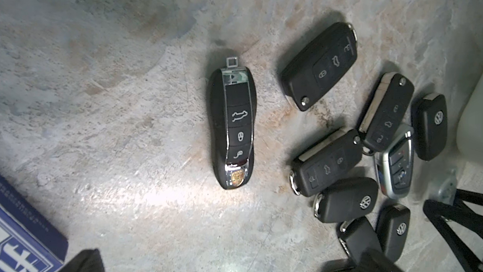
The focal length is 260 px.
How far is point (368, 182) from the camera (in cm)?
23.1
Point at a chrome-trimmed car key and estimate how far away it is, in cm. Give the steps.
Pixel: (233, 101)
Edges: (232, 57), (232, 188)
Apparent size = 188 − 57 = 131 px
Actual size ≈ 8.1 cm
Depth = focal length × actual size ÷ apparent size = 260 × 8.1 ÷ 131 = 16.1 cm
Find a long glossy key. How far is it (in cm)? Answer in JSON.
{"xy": [394, 92], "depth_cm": 21.6}
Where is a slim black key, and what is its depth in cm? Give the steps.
Pixel: (326, 58)
Edges: (288, 96), (355, 31)
Apparent size = √((355 − 288)² + (96 − 31)²) = 93 px
Actual size ≈ 6.5 cm
Depth = focal length × actual size ÷ apparent size = 260 × 6.5 ÷ 93 = 18.2 cm
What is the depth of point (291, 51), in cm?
18.5
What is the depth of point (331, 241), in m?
0.25
